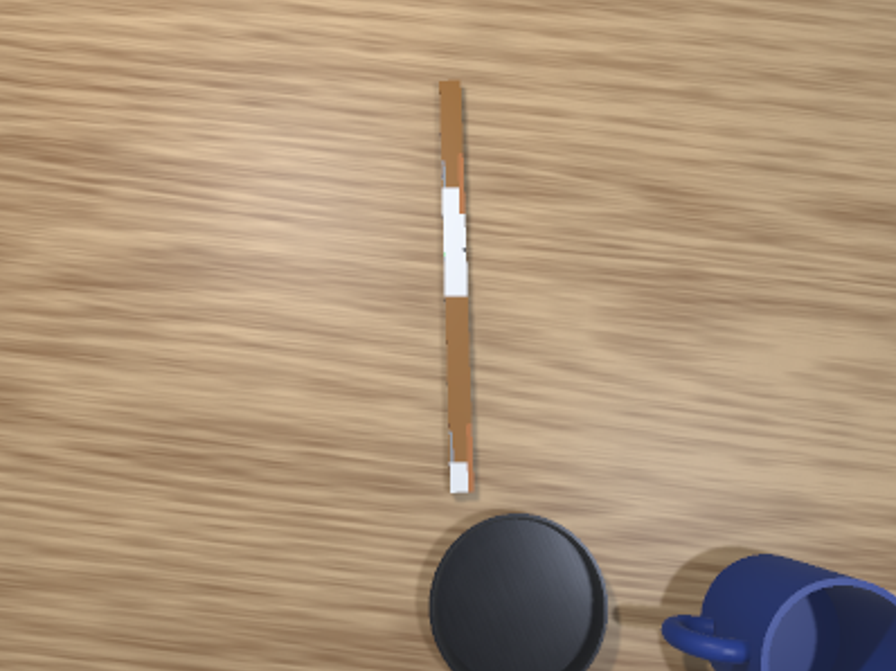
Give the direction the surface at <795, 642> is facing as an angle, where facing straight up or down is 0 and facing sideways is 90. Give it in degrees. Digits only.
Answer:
0
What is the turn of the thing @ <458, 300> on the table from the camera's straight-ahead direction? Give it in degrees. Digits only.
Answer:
4
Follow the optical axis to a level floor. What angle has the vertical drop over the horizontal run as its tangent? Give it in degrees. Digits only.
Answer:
83
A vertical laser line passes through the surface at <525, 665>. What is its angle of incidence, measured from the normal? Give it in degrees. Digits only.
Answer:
0
